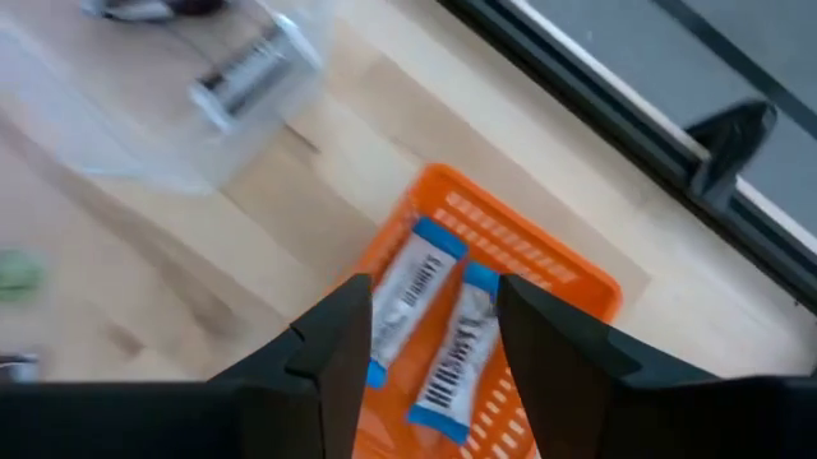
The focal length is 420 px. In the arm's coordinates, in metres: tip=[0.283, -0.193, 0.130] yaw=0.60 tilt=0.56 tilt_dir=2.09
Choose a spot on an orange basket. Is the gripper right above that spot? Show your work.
Orange basket: pixel (536, 256)
Going straight down, the gripper lands at: (415, 304)
Gap right in the image ≈ 0.061 m
Gap up in the image ≈ 0.024 m
Image right, in the arm's axes = (cos(yaw), sin(yaw)) = (cos(0.60), sin(0.60)) = (0.825, 0.565)
Image up, in the arm's axes = (-sin(yaw), cos(yaw)) = (-0.565, 0.825)
Move = gap right * image right + gap up * image up = 0.061 * (0.825, 0.565) + 0.024 * (-0.565, 0.825) = (0.037, 0.054) m
Goal = tip + move = (0.283, -0.193) + (0.037, 0.054) = (0.320, -0.139) m
Distance to move = sqrt(0.037^2 + 0.054^2) = 0.065 m
Lined up (within 0.02 m)? 0.065 >= 0.02, so no
